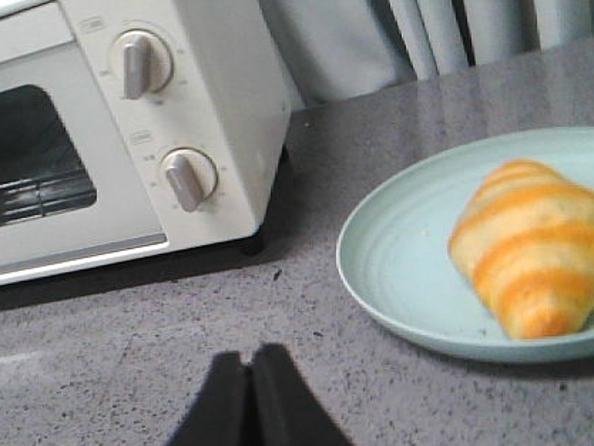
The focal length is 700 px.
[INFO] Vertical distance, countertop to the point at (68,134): 12.0 cm
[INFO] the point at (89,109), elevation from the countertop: 13.2 cm
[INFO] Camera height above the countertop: 23.5 cm
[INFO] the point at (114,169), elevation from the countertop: 8.9 cm
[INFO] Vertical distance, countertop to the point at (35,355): 0.0 cm
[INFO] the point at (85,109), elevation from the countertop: 13.2 cm
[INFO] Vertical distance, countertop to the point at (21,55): 17.4 cm
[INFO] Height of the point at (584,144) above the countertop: 2.0 cm
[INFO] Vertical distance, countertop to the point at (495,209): 4.9 cm
